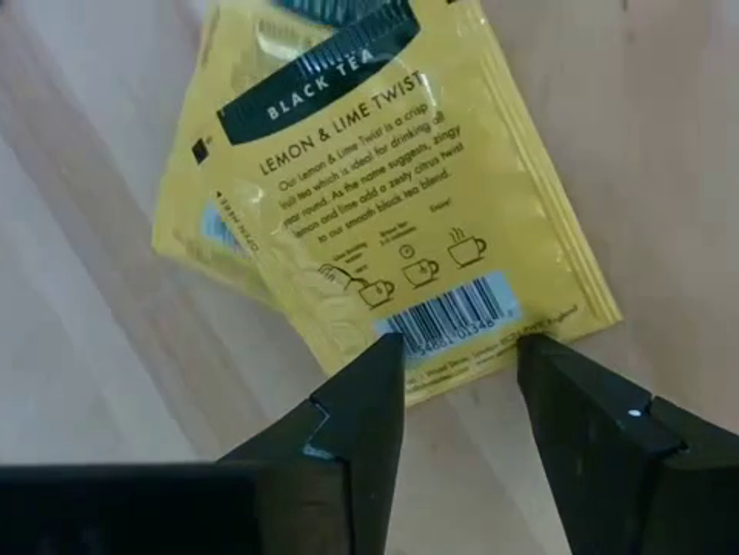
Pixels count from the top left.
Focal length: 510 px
the barcode overall length	24 mm
the barcode measured width	11 mm
camera range to the barcode	101 mm
